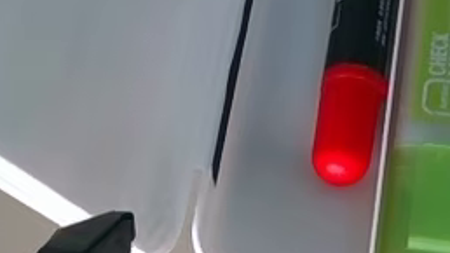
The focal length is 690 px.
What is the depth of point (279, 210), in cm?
19.7
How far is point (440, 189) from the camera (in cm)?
18.2
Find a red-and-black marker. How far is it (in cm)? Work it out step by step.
Position in the image: (361, 37)
Opposite edges: (335, 3), (397, 13)
Span in the image = sqrt((397 - 335)^2 + (13 - 3)^2) = 63 px
Physical span ≈ 1.9 cm
Depth = focal length * physical span / span in the image = 690 * 1.9 / 63 = 20.8 cm
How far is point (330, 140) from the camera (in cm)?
18.9
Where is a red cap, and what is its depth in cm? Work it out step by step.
Position in the image: (354, 89)
Opposite edges: (340, 186), (358, 65)
Span in the image = sqrt((358 - 340)^2 + (186 - 65)^2) = 122 px
Physical span ≈ 3.4 cm
Depth = focal length * physical span / span in the image = 690 * 3.4 / 122 = 19.2 cm
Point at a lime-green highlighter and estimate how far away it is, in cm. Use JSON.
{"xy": [435, 164], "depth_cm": 18.4}
